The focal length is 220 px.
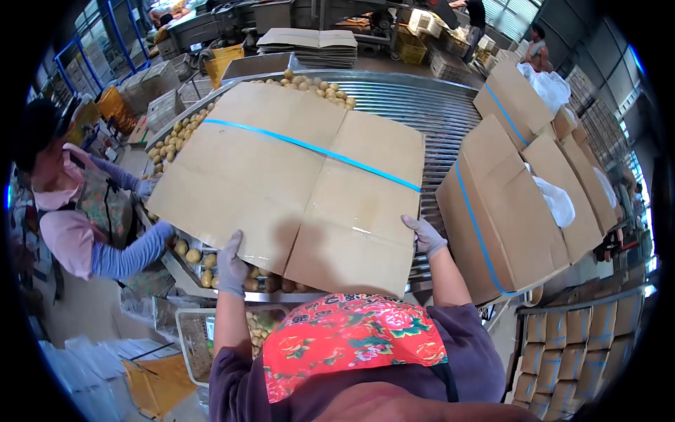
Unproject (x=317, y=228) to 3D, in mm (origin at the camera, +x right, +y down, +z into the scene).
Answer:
(-46, 46, 467)

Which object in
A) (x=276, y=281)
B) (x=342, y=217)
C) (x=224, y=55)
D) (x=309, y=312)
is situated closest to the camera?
(x=309, y=312)

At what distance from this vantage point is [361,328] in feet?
0.753

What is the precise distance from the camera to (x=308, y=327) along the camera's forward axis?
0.915 feet

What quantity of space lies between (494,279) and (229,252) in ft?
1.855

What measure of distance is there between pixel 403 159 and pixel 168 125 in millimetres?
1085

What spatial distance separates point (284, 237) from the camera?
446 millimetres

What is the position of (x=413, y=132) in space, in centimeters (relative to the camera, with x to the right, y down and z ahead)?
(23.5, -23.5, 62.6)

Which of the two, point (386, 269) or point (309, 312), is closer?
point (309, 312)

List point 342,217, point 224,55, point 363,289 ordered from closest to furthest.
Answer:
point 363,289, point 342,217, point 224,55

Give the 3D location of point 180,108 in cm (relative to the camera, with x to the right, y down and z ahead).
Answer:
(-130.3, -81.1, 128.8)

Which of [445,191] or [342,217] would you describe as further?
[445,191]

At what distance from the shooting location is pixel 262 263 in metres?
0.416

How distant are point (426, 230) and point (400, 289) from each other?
152 mm

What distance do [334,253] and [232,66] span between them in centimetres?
121.5

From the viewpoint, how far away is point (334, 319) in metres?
0.282

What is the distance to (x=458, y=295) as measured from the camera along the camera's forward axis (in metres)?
0.371

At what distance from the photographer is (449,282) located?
1.307ft

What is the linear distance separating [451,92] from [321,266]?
3.686 feet

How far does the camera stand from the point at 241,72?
37.96 inches

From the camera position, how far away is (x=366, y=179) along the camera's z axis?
533 millimetres

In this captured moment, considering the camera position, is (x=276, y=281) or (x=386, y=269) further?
(x=276, y=281)

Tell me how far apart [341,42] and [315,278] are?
1.431 m
